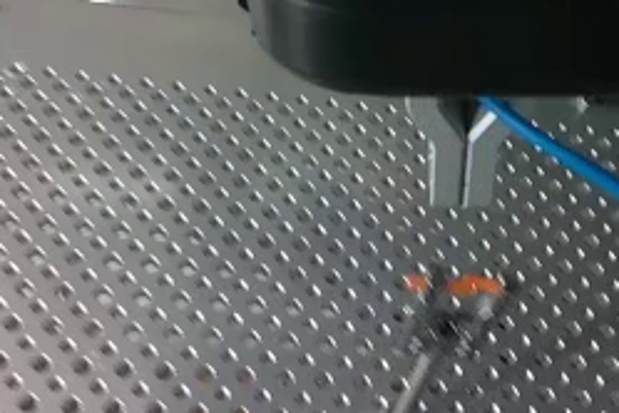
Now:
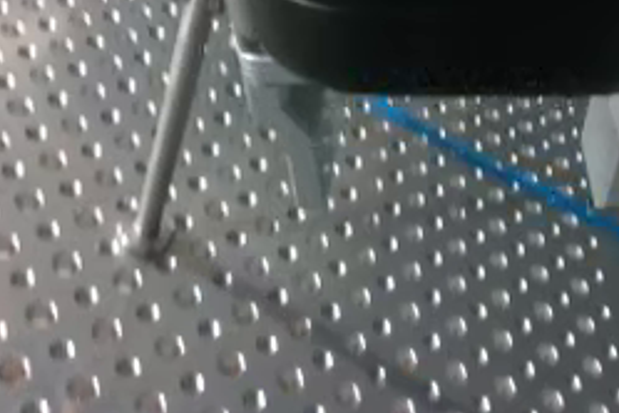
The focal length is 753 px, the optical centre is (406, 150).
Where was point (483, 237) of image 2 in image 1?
[618, 286]
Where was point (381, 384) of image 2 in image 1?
out of view
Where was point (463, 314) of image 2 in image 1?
[615, 360]
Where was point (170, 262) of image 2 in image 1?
out of view
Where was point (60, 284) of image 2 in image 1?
out of view
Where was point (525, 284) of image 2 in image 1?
out of view
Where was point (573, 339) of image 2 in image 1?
out of view
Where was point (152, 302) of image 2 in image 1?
out of view
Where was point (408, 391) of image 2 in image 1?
out of view
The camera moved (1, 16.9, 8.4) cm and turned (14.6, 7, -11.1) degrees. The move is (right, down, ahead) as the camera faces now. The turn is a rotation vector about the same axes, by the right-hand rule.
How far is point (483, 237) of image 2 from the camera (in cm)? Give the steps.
Same point in image 1: (618, 286)
Lens distortion: small
Without the rotation = (618, 286) rotated by (-14.6, -7, 11.1) degrees = (485, 524)
Parallax in y = 524 - 237 = 287 px
Pixels from centre = 524 - 150 = 374 px
Depth = (focal length * move down - pixels from centre * move ahead) / parallax = (753 * 16.9 - 374 * 8.4) / 287 = (12725.7 - 3141.6) / 287 = 9584.1 / 287 = 33.4 cm
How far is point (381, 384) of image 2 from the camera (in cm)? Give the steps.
Same point in image 1: out of view, so can't triangulate
Depth: about 26.4 cm
